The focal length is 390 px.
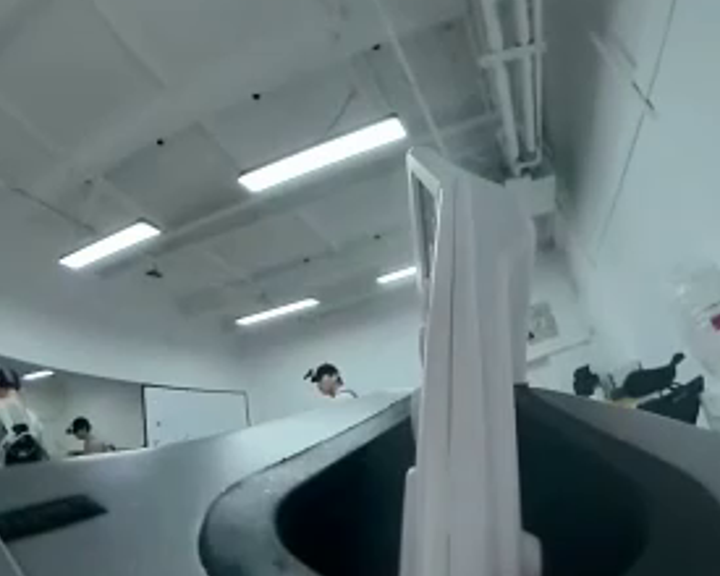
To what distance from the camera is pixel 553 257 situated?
5724mm

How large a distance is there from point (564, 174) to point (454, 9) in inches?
89.44

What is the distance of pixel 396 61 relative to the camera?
9.508 ft

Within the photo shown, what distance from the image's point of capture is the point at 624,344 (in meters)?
3.62

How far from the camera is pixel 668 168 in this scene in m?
1.45

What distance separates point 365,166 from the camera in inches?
152.40

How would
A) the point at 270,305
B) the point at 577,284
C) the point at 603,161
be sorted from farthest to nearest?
the point at 270,305 → the point at 577,284 → the point at 603,161

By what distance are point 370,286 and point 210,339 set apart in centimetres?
286.6

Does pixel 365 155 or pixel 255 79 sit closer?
pixel 255 79

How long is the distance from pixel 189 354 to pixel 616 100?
656.5cm

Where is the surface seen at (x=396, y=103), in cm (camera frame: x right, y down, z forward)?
(26.8, -164.4, 331.6)

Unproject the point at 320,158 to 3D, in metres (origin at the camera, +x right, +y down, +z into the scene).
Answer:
(-0.302, -0.889, 2.740)

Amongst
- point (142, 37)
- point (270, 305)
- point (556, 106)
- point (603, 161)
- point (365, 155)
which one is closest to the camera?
point (603, 161)

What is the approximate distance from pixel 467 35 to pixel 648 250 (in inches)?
85.53

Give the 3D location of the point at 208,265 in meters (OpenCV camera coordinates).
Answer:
(-2.106, -0.258, 5.680)

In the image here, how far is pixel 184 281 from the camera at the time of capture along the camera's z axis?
6078 mm

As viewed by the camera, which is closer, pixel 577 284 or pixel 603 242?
pixel 603 242

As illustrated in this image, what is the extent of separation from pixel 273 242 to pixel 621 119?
4.37 metres

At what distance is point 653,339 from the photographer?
102.61 inches

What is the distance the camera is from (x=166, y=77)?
2.98 meters

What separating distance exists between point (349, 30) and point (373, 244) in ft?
10.50

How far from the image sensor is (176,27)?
257.9 centimetres

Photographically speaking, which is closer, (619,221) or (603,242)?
(619,221)
